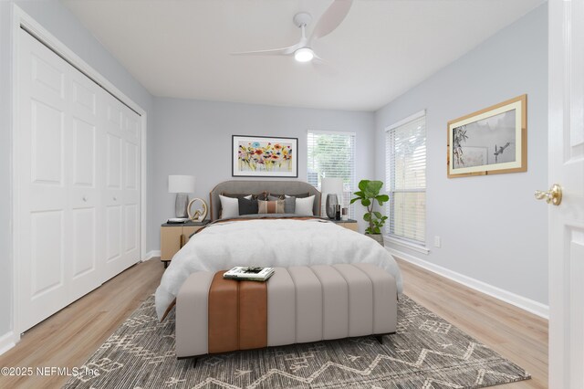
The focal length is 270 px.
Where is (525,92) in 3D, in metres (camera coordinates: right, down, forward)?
(2.10, -0.92, 2.40)

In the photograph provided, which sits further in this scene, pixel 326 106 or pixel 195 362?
pixel 326 106

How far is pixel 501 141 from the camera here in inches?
104

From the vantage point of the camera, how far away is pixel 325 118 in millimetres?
4941

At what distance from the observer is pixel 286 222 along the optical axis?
9.75 ft

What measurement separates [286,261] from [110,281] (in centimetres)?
234

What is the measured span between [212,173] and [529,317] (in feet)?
14.1

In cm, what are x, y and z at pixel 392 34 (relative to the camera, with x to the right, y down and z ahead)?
(100, -159, 264)

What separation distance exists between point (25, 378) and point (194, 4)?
280 centimetres

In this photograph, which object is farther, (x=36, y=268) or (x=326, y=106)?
(x=326, y=106)

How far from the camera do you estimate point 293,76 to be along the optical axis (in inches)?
140

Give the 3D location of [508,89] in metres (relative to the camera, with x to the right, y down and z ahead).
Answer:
(2.08, -1.01, 2.55)

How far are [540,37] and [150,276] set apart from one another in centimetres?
464

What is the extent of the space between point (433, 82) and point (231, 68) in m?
2.66

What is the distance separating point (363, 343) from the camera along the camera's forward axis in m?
1.79

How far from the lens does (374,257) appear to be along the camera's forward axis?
6.98 ft

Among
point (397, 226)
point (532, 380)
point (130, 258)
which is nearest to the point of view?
point (532, 380)

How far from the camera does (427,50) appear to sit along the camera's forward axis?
2963mm

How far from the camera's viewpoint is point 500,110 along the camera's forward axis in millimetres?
2621

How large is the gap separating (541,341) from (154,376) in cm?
251

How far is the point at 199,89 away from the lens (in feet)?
13.3

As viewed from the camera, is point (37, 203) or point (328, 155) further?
point (328, 155)

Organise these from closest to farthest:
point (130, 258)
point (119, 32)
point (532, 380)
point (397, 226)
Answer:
1. point (532, 380)
2. point (119, 32)
3. point (130, 258)
4. point (397, 226)
